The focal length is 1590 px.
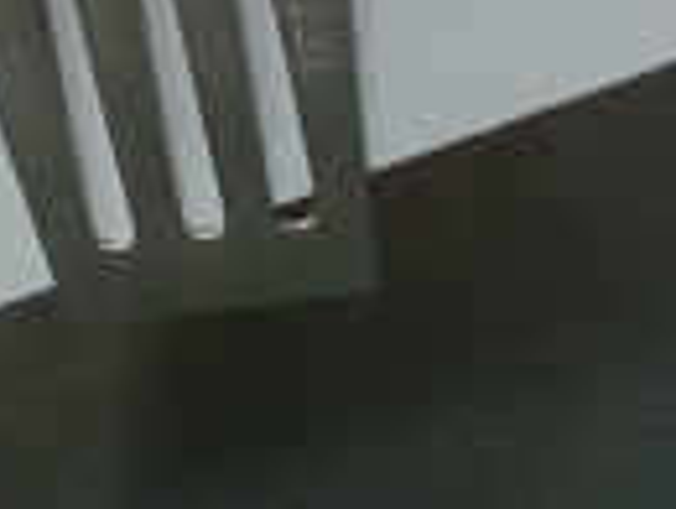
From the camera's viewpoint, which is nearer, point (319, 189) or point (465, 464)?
point (319, 189)

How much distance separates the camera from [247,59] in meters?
0.18

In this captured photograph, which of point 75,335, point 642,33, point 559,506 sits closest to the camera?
point 642,33

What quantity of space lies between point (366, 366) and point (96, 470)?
7.7cm

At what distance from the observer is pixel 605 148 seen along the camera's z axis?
0.43 metres

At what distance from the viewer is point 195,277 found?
20.3 cm

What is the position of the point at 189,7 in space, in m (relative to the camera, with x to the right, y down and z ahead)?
(-0.016, -0.027, 0.177)

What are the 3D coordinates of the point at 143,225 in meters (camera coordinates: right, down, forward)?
(-0.024, -0.004, 0.197)

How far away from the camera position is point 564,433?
357 mm

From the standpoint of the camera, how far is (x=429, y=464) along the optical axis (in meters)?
0.36

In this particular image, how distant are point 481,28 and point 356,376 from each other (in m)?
0.22

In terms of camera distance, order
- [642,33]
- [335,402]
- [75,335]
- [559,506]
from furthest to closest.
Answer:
[75,335] > [335,402] > [559,506] > [642,33]

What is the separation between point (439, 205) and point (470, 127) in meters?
0.25

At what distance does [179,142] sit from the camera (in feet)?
0.62

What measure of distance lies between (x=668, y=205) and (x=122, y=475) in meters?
0.15

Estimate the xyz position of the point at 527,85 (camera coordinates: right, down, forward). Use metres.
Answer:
(0.022, -0.019, 0.185)

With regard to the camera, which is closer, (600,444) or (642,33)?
(642,33)

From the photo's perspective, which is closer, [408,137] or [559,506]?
[408,137]

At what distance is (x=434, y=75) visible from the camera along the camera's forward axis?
18.4 cm

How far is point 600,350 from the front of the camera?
37.3cm

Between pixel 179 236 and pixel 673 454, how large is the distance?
0.18 m

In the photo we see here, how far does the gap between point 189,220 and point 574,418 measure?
7.13 inches

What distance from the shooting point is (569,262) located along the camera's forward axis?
1.311 feet
